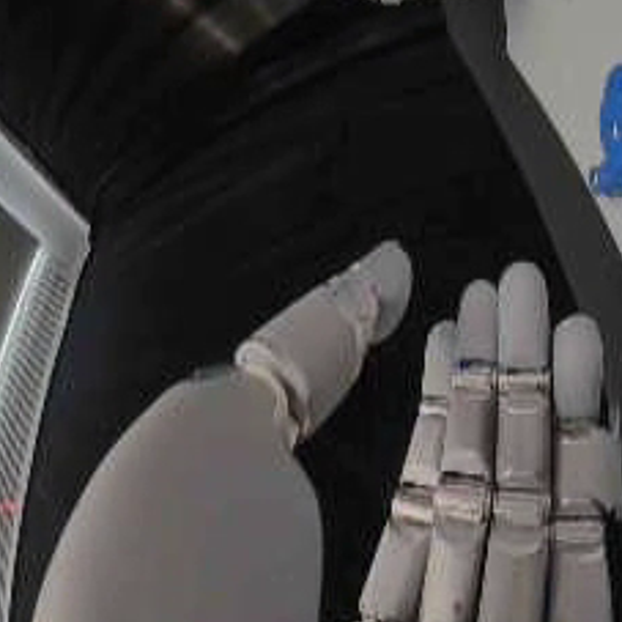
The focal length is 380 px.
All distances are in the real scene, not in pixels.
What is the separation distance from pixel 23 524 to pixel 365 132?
5.302 ft

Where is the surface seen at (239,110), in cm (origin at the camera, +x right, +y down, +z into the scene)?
(-29.7, -67.4, 149.1)

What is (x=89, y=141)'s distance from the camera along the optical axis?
1596 millimetres

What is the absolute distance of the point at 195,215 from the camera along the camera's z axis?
1348 mm

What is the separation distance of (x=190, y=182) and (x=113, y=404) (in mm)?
786

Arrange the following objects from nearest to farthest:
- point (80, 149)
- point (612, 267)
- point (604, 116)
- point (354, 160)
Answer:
point (604, 116), point (612, 267), point (354, 160), point (80, 149)

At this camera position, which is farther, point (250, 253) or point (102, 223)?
point (102, 223)

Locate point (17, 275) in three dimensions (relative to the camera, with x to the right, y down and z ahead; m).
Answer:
(-1.280, -0.194, 1.365)

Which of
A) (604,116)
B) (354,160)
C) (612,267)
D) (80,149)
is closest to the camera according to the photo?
(604,116)

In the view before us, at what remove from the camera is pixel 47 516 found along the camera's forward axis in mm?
1002

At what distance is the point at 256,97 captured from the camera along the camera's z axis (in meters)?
1.451

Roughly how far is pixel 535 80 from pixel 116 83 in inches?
64.94

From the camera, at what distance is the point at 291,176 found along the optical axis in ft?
3.876

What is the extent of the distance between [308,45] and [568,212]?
1399 millimetres

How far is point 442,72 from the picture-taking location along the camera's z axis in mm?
1115

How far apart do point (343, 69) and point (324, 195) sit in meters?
0.602

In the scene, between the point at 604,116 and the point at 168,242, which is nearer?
the point at 604,116

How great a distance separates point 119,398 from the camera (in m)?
1.079

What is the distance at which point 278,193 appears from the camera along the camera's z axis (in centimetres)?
117.2

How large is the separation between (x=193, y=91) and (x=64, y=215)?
0.817 meters

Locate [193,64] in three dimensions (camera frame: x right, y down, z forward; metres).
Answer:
(-0.490, -0.840, 1.433)

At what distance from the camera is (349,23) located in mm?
1351

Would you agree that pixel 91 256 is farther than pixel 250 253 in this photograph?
Yes
